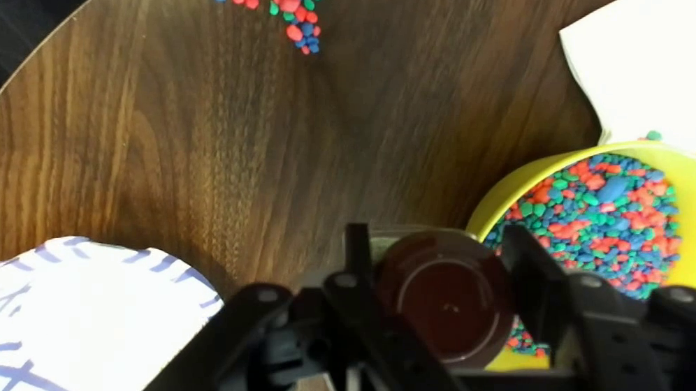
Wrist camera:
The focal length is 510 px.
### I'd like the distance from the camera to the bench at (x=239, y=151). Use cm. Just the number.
29.4

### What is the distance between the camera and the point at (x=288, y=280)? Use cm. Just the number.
33.3

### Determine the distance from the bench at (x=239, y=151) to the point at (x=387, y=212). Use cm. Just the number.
10.0

